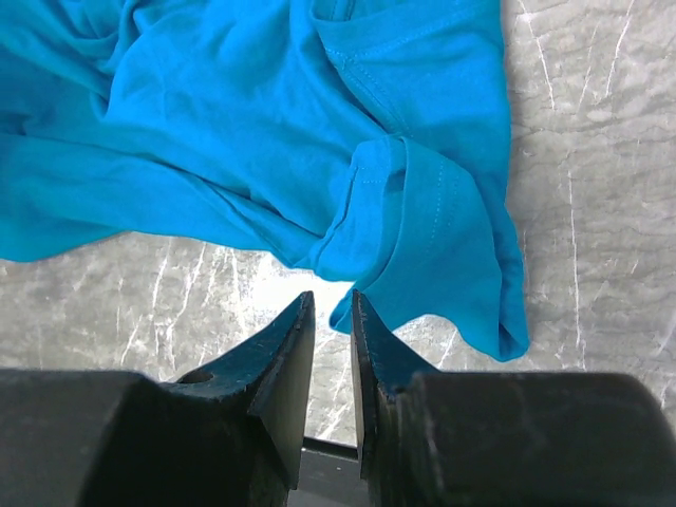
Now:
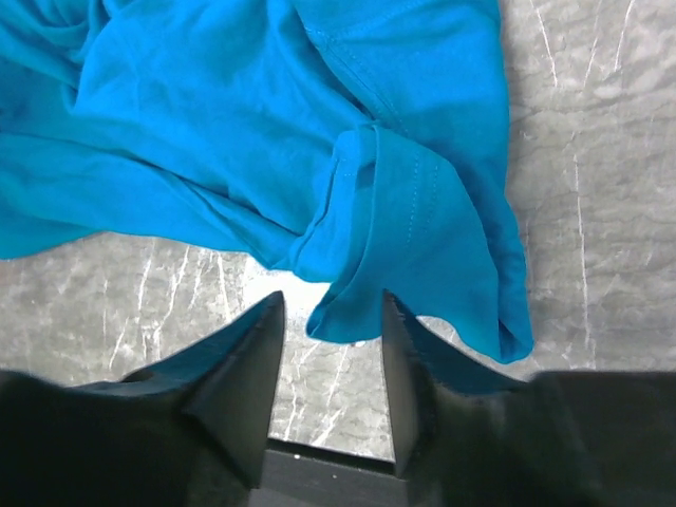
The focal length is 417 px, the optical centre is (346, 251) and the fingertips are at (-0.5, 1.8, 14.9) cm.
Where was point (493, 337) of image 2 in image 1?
[494, 337]
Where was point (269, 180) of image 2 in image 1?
[290, 184]
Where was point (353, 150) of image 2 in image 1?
[373, 159]
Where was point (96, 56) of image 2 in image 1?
[126, 68]
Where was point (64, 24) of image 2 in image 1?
[95, 36]
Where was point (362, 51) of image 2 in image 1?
[377, 71]
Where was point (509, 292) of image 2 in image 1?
[508, 295]
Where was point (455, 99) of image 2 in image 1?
[462, 118]
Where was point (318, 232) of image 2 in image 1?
[338, 235]
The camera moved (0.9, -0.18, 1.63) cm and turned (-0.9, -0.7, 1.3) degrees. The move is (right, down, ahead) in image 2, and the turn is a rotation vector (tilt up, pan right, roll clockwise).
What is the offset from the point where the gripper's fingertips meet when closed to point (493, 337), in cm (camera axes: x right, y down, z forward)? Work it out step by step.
In image 1: (494, 337)
Lens distortion: small
Corrected for the turn = (494, 337) rotated by (0.9, 0.7, -1.3) degrees = (501, 327)
Shift in y = 327 - 337 = -10 px
Pixels from centre = 327 - 251 = 76 px
Depth = (focal length * move down - pixels from centre * move ahead) / shift = (417 * (-0.18) - 76 * 1.63) / (-10) = (-75.06 - 123.88) / (-10) = -198.94 / (-10) = 19.9 cm
Right of the camera = (x - centre x) * depth / focal length = (493 - 346) * 19.9 / 417 = 7.0 cm
Down from the camera = (y - centre y) * depth / focal length = (337 - 251) * 19.9 / 417 = 4.1 cm
Offset = (right, down, depth) - fingertips = (7.0, 4.1, 19.9) - (-0.5, 1.8, 14.9) = (7.5, 2.3, 5.0) cm
Between the fingers? no
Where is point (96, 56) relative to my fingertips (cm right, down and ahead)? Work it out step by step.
In image 1: (126, 68)
Lens distortion: small
Corrected for the turn = (126, 68) rotated by (0.9, 0.7, -1.3) degrees = (127, 66)
Shift in x = 127 - 96 = 31 px
Pixels from centre = 127 - 346 = -219 px
Depth = (focal length * move right - pixels from centre * move ahead) / shift = (417 * 0.9 - (-219) * 1.63) / 31 = (375.3 - (-356.97)) / 31 = 732.27 / 31 = 23.6 cm
Right of the camera ~ -14.3 cm
Down from the camera ~ -11.2 cm
Offset = (right, down, depth) - fingertips = (-14.3, -11.2, 23.6) - (-0.5, 1.8, 14.9) = (-13.8, -13.0, 8.7) cm
Between the fingers? no
